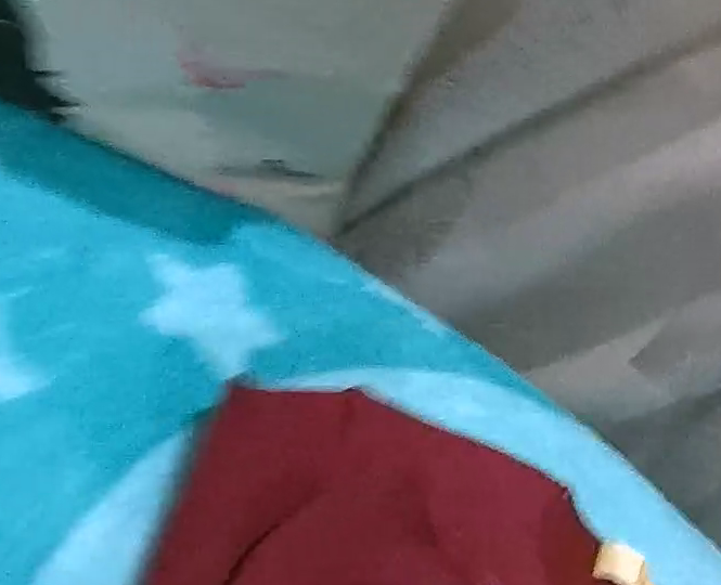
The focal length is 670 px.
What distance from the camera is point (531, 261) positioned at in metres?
0.348

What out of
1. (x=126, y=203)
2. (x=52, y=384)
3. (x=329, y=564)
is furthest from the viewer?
(x=126, y=203)

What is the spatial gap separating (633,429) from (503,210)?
0.530 ft

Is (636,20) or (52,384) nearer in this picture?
(52,384)

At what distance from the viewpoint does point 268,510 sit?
0.186 metres

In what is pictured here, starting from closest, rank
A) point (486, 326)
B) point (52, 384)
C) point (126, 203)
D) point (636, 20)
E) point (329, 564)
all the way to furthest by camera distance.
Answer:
point (329, 564), point (52, 384), point (636, 20), point (126, 203), point (486, 326)

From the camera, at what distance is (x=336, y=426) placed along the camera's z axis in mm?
232

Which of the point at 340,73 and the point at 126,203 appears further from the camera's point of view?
the point at 126,203

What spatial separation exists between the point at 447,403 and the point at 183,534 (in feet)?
0.494

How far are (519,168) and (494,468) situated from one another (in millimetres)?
146

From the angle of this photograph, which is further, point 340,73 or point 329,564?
point 340,73

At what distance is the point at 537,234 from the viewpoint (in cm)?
33.6

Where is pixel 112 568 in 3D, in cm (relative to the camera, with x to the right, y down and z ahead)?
(-7.4, 8.2, 17.8)

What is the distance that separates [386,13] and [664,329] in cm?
22.9

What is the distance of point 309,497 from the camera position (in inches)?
7.58

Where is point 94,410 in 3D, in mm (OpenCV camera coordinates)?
(-89, 38, 210)

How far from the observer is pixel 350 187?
1.190 ft

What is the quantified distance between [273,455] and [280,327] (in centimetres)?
8.2

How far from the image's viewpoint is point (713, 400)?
354 millimetres

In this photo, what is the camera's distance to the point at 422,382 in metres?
0.296

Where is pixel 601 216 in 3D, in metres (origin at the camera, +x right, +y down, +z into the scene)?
(0.120, -0.042, 0.316)

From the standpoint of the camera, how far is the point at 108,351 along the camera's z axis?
0.228 metres

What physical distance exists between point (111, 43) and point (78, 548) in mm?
182
